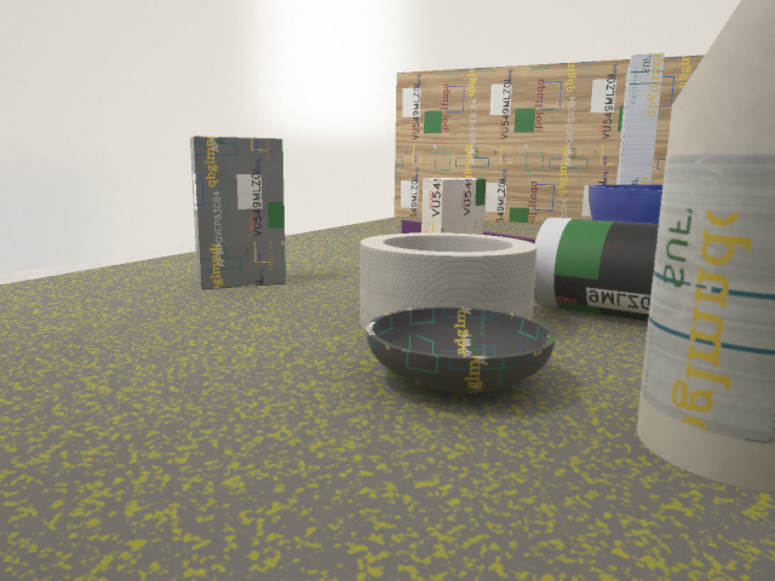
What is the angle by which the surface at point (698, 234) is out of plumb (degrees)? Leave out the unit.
0
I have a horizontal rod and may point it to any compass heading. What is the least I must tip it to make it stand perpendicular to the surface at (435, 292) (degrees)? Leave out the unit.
0
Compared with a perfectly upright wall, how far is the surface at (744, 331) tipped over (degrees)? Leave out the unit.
0
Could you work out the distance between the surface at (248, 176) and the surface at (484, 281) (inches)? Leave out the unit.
8.5
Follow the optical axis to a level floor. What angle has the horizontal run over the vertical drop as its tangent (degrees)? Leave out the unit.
78
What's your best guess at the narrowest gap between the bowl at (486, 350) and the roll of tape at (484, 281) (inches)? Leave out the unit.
0.2
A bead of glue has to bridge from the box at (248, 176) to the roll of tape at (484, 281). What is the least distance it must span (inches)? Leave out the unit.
4.2
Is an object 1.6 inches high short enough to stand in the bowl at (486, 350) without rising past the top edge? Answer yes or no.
no
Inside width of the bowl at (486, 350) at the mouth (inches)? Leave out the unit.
3.0
